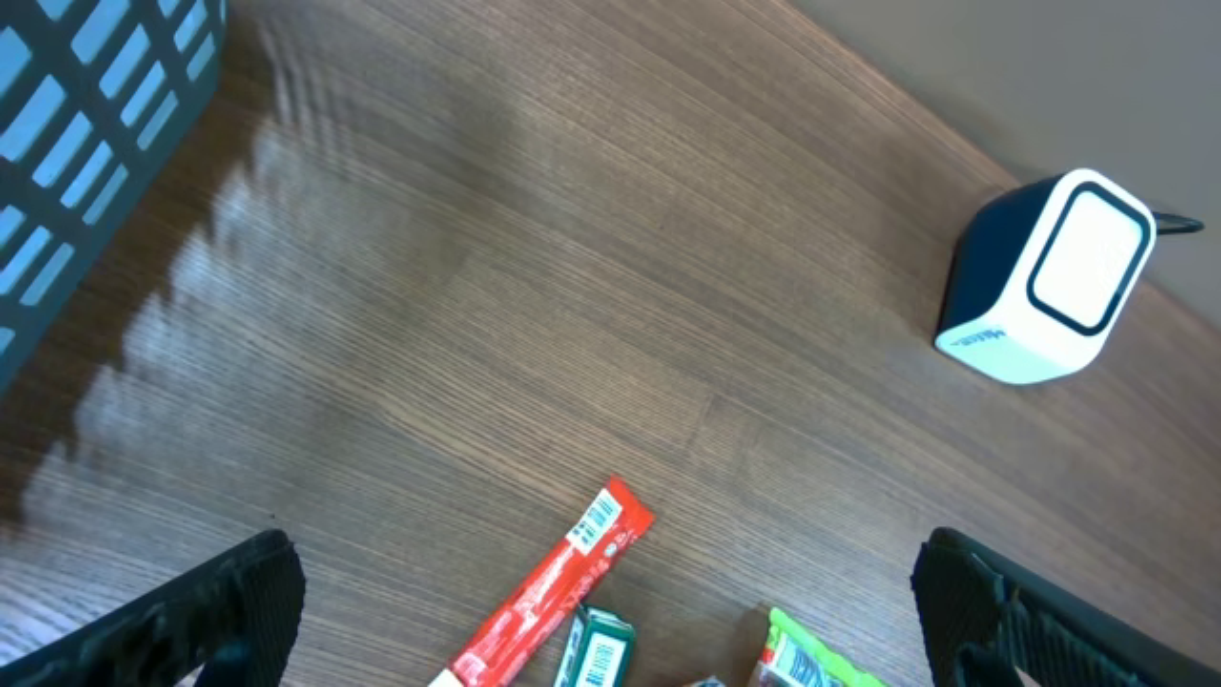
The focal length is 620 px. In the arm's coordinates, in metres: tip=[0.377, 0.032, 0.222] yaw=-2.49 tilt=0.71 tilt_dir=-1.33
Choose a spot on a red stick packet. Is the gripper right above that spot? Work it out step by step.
Red stick packet: at (617, 518)
Spot straight below the gripper: (457, 491)
Offset right in the image ≈ 0.084 m
Offset up in the image ≈ -0.014 m
Image right, in the arm's axes = (cos(yaw), sin(yaw)) = (cos(-2.49), sin(-2.49)) = (-0.795, -0.606)
Image up, in the arm's axes = (-sin(yaw), cos(yaw)) = (0.606, -0.795)
Move = offset right · image right + offset up · image up = 0.084 · (-0.795, -0.606) + (-0.014) · (0.606, -0.795) = (-0.075, -0.040) m
New position = tip + move = (0.377, 0.032) + (-0.075, -0.040) = (0.302, -0.008) m
Length of the move = √((-0.075)² + (-0.040)²) = 0.085 m
Lined up (within 0.02 m)? 0.085 ≥ 0.02, so no
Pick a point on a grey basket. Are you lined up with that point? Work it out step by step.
Grey basket: at (107, 60)
Spot straight below the gripper: (457, 491)
Offset right in the image ≈ -0.129 m
Offset up in the image ≈ 0.142 m
Image right, in the arm's axes = (cos(yaw), sin(yaw)) = (cos(-2.49), sin(-2.49)) = (-0.795, -0.606)
Image up, in the arm's axes = (-sin(yaw), cos(yaw)) = (0.606, -0.795)
Move = offset right · image right + offset up · image up = -0.129 · (-0.795, -0.606) + 0.142 · (0.606, -0.795) = (0.189, -0.035) m
New position = tip + move = (0.377, 0.032) + (0.189, -0.035) = (0.566, -0.003) m
Length of the move = √(0.189² + (-0.035)²) = 0.192 m
Lined up (within 0.02 m)? 0.192 ≥ 0.02, so no
